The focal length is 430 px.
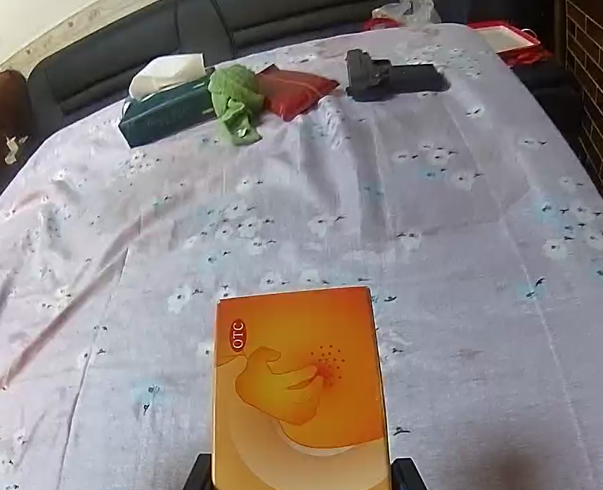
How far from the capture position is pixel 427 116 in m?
0.44

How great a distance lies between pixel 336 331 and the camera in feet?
0.37

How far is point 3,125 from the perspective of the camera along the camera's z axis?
159.6 centimetres

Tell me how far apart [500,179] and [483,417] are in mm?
213

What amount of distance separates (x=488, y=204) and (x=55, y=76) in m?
1.91

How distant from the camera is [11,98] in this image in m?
1.65

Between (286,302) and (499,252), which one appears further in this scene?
(499,252)

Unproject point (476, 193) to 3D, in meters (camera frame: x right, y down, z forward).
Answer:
(0.141, -0.048, 0.333)

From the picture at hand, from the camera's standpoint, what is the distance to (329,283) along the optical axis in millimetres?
304

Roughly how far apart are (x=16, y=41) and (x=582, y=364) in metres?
2.42

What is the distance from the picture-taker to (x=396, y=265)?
29.9 centimetres

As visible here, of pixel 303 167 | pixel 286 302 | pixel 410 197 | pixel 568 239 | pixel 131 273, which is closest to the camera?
pixel 286 302

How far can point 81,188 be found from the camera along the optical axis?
22.09 inches

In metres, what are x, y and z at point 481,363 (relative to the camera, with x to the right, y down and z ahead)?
(0.105, 0.065, 0.228)

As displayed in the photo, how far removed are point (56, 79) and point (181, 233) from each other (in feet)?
5.59

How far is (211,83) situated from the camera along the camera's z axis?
52.4 cm

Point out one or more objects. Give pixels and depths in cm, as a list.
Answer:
- orange box [303, 453]: 9.4 cm

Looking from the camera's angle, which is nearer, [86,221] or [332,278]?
[332,278]
